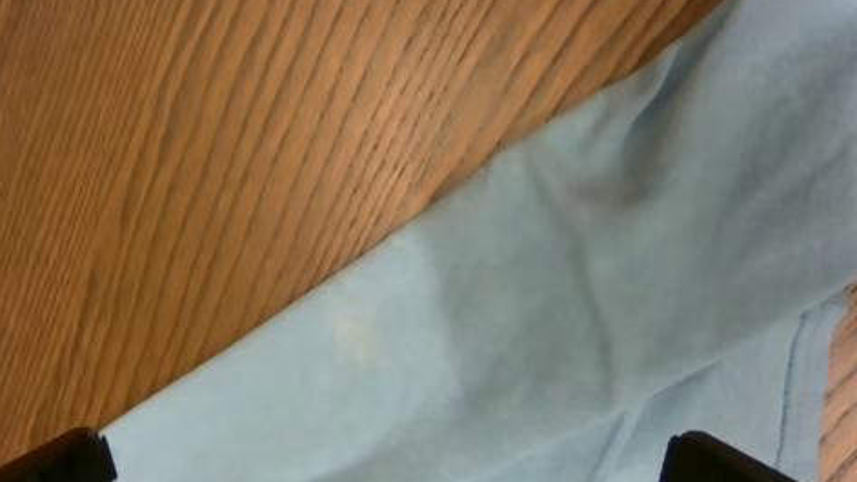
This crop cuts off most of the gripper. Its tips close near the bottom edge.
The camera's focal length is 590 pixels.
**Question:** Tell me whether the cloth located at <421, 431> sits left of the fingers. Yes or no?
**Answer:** No

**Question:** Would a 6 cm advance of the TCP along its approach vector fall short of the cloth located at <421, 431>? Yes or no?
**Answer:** Yes

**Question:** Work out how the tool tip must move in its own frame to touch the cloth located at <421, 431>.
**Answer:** 1.5 cm to the right, 11.2 cm down, 13.1 cm forward

